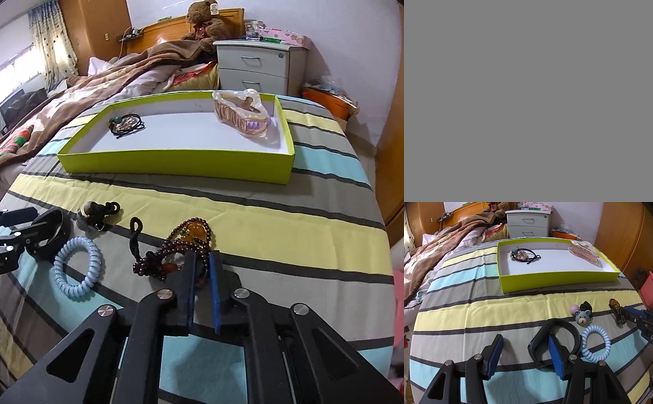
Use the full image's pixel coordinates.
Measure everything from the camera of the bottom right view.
**Distance from camera: which is greater, the white nightstand near [529, 224] or the lime-green tray near [560, 279]?**
white nightstand

**Please tell me the depth of the spot at pixel [510, 364] as seen from the camera. [centimeters] Leave out the unit.**
10.1

**depth check: the spot at pixel [471, 236] vs the spot at pixel [444, 266], which is farther**
spot at pixel [471, 236]

**I want to know how far the spot at pixel [505, 324] is from the camera. [centimeters] Leave out the unit.**
13.1

